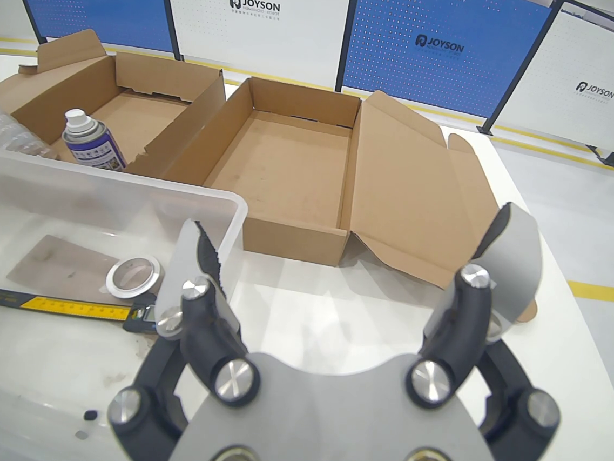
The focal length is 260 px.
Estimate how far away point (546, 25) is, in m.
1.814
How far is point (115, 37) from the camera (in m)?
2.213
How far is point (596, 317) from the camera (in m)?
1.226
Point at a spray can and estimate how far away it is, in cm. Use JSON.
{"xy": [87, 137], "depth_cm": 25.5}
